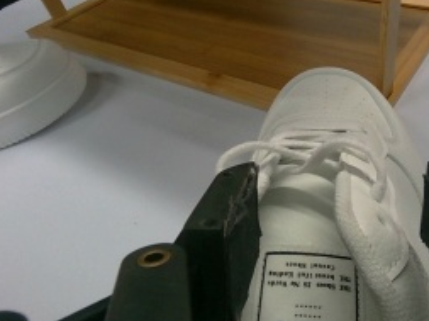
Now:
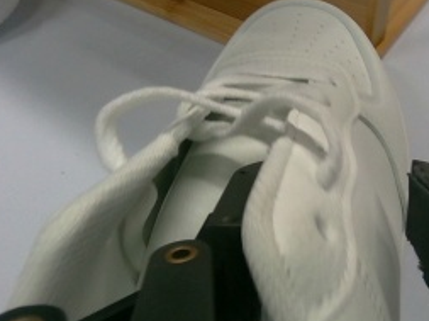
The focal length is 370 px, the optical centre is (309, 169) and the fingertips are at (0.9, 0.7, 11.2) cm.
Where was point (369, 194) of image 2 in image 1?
[404, 209]
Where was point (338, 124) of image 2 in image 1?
[374, 159]
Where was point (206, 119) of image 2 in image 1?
[278, 163]
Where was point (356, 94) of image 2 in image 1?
[382, 138]
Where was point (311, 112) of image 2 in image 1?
[356, 153]
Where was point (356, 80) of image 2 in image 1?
[380, 128]
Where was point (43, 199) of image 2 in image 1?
[121, 247]
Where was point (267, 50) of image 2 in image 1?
[307, 110]
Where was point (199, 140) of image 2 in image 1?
[275, 178]
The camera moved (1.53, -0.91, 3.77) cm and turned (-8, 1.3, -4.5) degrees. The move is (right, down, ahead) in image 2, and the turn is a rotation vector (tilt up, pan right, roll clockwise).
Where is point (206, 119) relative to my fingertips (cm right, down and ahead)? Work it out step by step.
In image 1: (278, 163)
Lens distortion: small
With the camera's turn undone = (278, 163) rotated by (8, -1.3, 4.5) degrees = (272, 108)
Parallax in x = 272 - 206 = 66 px
Pixels from centre = 272 - 309 = -37 px
Depth = (focal length * move right - pixels from centre * move ahead) / parallax = (370 * 1.53 - (-37) * 3.77) / 66 = (566.1 - (-139.49)) / 66 = 705.59 / 66 = 10.7 cm
Right of the camera = (x - centre x) * depth / focal length = (206 - 309) * 10.7 / 370 = -3.0 cm
Down from the camera = (y - centre y) * depth / focal length = (119 - 169) * 10.7 / 370 = -1.4 cm
Offset = (right, down, depth) - fingertips = (-3.0, -1.4, 10.7) - (0.9, 0.7, 11.2) = (-3.9, -2.1, -0.5) cm
Between the fingers? no
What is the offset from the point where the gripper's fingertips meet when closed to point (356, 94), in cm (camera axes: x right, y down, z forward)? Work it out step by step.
In image 1: (382, 138)
Lens distortion: small
With the camera's turn undone = (382, 138) rotated by (8, -1.3, 4.5) degrees = (379, 91)
Parallax in x = 379 - 356 = 23 px
Pixels from centre = 379 - 309 = 70 px
Depth = (focal length * move right - pixels from centre * move ahead) / parallax = (370 * 1.53 - 70 * 3.77) / 23 = (566.1 - 263.9) / 23 = 302.2 / 23 = 13.1 cm
Right of the camera = (x - centre x) * depth / focal length = (356 - 309) * 13.1 / 370 = 1.7 cm
Down from the camera = (y - centre y) * depth / focal length = (94 - 169) * 13.1 / 370 = -2.7 cm
Offset = (right, down, depth) - fingertips = (1.7, -2.7, 13.1) - (0.9, 0.7, 11.2) = (0.8, -3.4, 1.9) cm
Between the fingers? no
